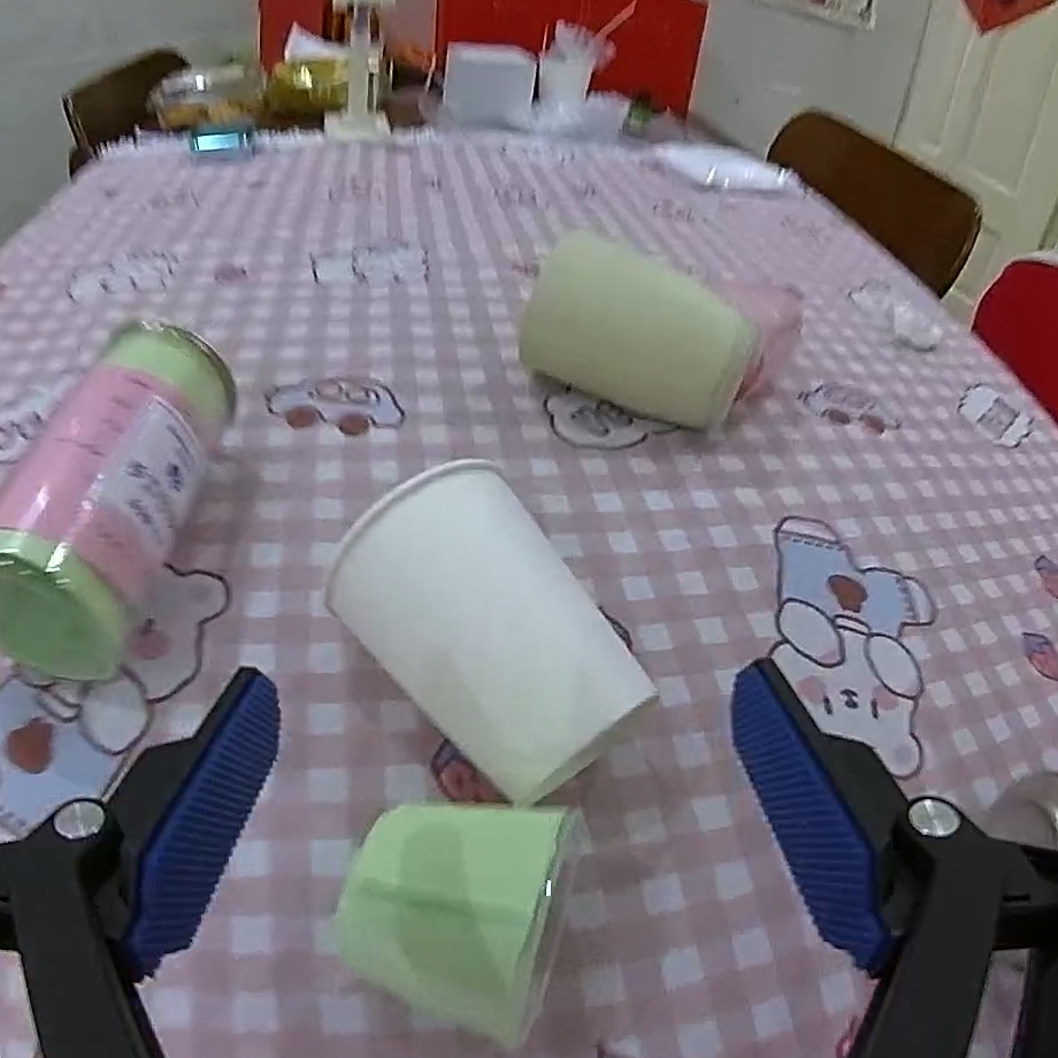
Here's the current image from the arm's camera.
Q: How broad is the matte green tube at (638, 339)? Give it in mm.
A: 72 millimetres
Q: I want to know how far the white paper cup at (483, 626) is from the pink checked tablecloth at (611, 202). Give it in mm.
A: 520 millimetres
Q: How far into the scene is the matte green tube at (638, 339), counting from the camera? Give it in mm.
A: 313 millimetres
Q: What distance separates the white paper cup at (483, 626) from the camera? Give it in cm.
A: 18 centimetres
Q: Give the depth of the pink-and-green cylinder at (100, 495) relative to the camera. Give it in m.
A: 0.19 metres
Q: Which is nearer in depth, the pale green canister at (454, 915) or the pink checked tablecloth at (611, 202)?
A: the pale green canister
